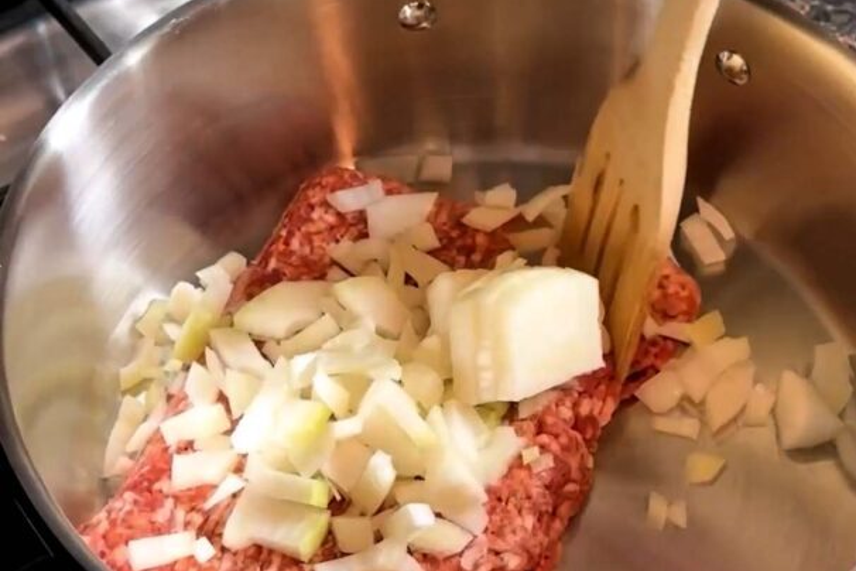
**Give me the width of the diced white onion located at (803,414), please. I need it in centimetres. Answer in JSON.**
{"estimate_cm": 1.8}

**Tell me how long the chopped onion located at (276,526) is, end to end. I need it in centimetres. Answer in JSON.**
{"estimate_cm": 3.1}

**Report the longest visible dimension of the diced white onion located at (803,414). I need it in centimetres. Answer in JSON.**
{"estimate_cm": 2.7}

